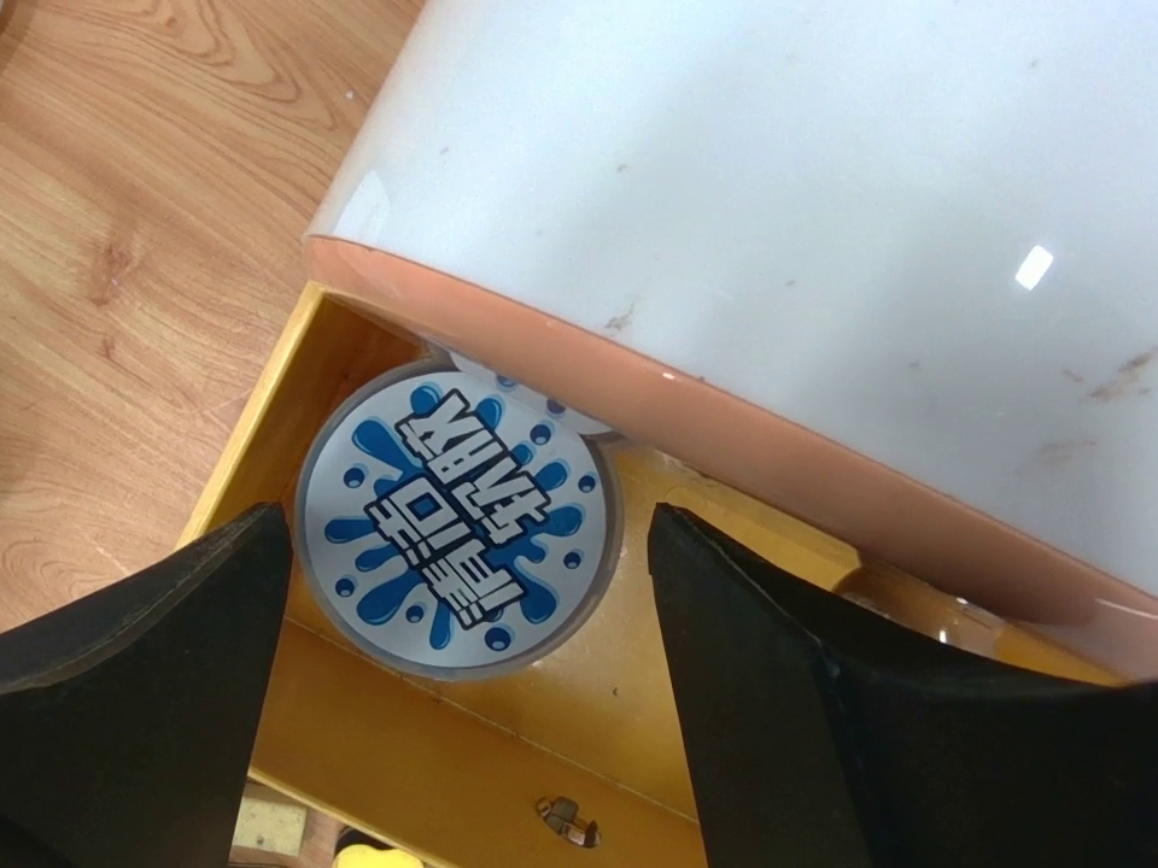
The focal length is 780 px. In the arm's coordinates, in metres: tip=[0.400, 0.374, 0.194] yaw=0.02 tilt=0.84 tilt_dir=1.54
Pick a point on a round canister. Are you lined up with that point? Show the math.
Round canister: pixel (456, 490)
Where the gripper would land if it went straight down: (467, 520)
Gap right in the image ≈ -0.003 m
Gap up in the image ≈ 0.006 m
Image right, in the arm's axes = (cos(yaw), sin(yaw)) = (cos(0.02), sin(0.02)) = (1.000, 0.020)
Image up, in the arm's axes = (-sin(yaw), cos(yaw)) = (-0.020, 1.000)
Move = gap right · image right + gap up · image up = -0.003 · (1.000, 0.020) + 0.006 · (-0.020, 1.000) = (-0.003, 0.006) m
Target = tip + move = (0.400, 0.374) + (-0.003, 0.006) = (0.397, 0.380) m
Distance to move = √((-0.003)² + 0.006²) = 0.007 m
Lined up (within 0.02 m)? 0.007 < 0.02, so yes
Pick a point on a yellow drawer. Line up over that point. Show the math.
Yellow drawer: pixel (428, 757)
Where the gripper would land if it went straight down: (467, 520)
Gap right in the image ≈ -0.009 m
Gap up in the image ≈ -0.062 m
Image right, in the arm's axes = (cos(yaw), sin(yaw)) = (cos(0.02), sin(0.02)) = (1.000, 0.020)
Image up, in the arm's axes = (-sin(yaw), cos(yaw)) = (-0.020, 1.000)
Move = gap right · image right + gap up · image up = -0.009 · (1.000, 0.020) + (-0.062) · (-0.020, 1.000) = (-0.008, -0.062) m
Target = tip + move = (0.400, 0.374) + (-0.008, -0.062) = (0.392, 0.312) m
Distance to move = √((-0.008)² + (-0.062)²) = 0.063 m
Already lined up (within 0.02 m)? 0.063 ≥ 0.02, so no
